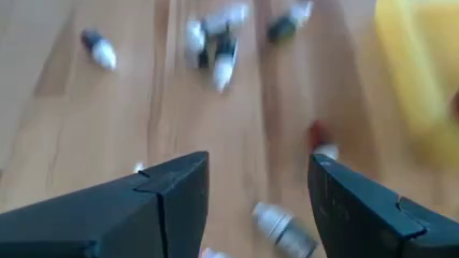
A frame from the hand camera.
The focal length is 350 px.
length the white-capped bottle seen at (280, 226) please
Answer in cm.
4.8 cm
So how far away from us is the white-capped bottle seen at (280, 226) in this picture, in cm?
23.5 cm
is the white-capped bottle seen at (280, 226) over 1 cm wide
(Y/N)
Y
